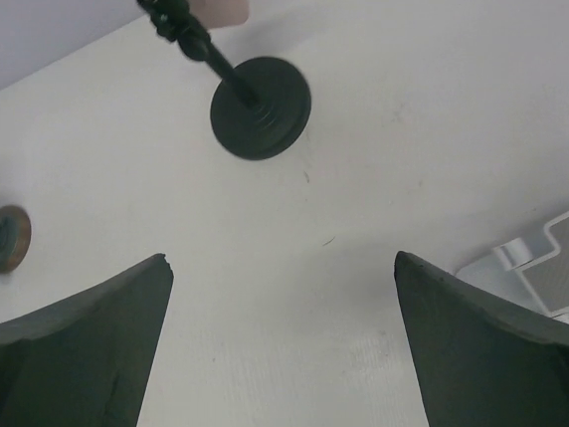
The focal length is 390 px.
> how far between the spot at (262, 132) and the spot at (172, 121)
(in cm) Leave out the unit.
13.0
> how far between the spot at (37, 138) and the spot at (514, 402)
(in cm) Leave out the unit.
62.8
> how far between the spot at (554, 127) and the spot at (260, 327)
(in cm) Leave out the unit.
30.3
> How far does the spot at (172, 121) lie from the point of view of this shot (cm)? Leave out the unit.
45.6
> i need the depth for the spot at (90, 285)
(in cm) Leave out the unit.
45.3
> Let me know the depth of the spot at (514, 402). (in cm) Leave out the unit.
7.1
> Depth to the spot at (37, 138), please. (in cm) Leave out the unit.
54.3
